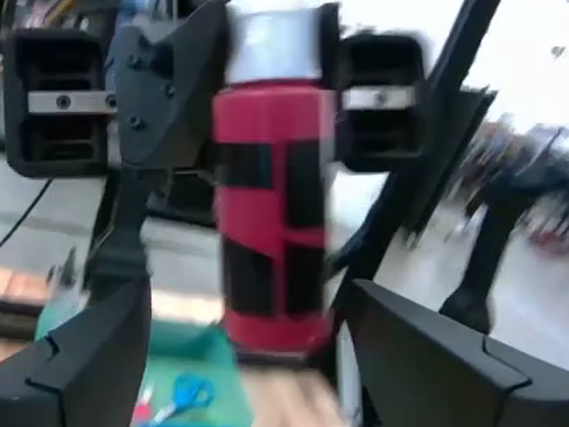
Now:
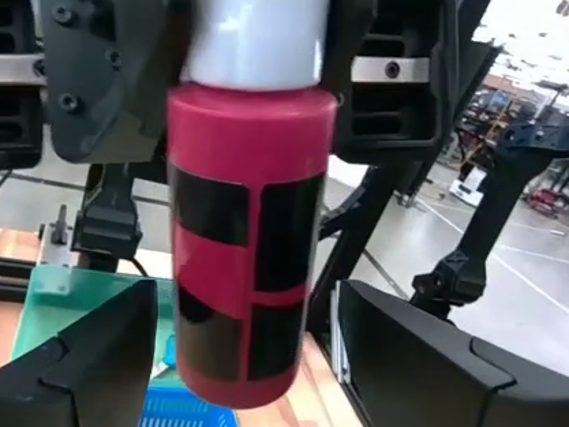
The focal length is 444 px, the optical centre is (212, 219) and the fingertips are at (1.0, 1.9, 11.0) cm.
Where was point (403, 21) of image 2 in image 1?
[387, 63]
